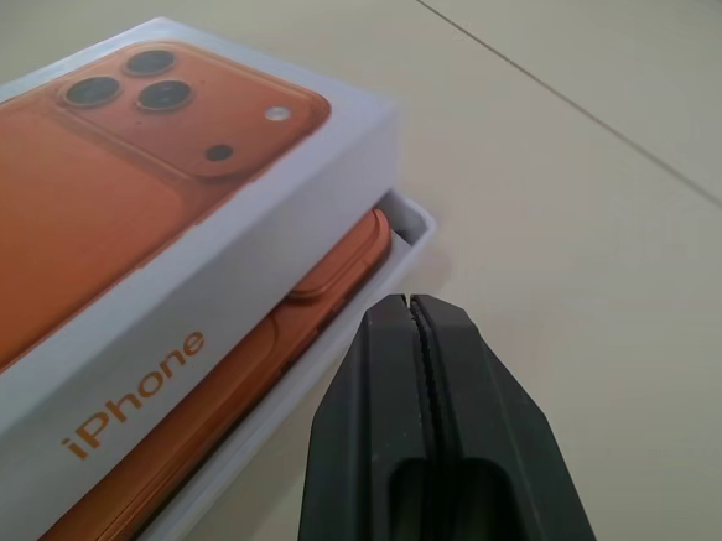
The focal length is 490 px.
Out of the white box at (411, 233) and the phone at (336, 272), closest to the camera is the phone.
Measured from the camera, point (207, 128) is 0.126 metres away.
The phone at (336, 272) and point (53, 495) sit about 0.080 metres from each other.
